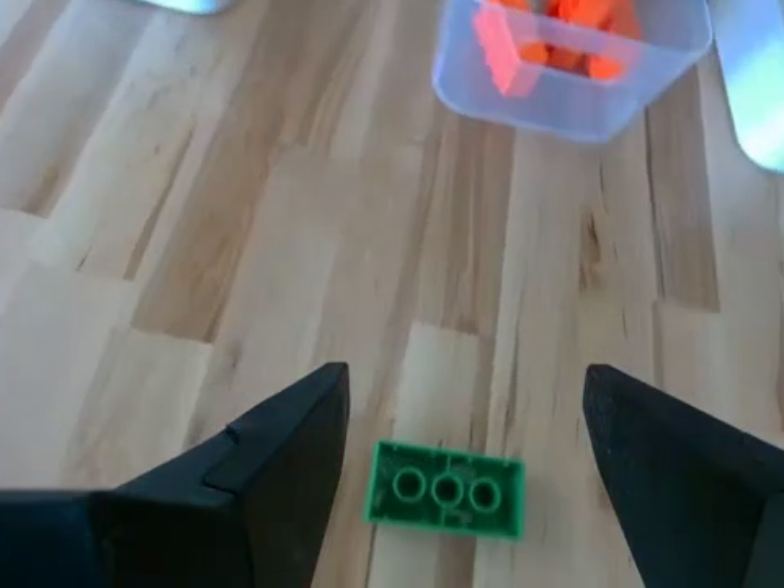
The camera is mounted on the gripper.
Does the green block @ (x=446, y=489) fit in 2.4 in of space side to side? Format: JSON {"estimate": true}
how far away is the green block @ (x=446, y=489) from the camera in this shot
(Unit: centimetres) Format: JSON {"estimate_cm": 22.0}
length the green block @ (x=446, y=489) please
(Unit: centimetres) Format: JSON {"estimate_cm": 6.5}
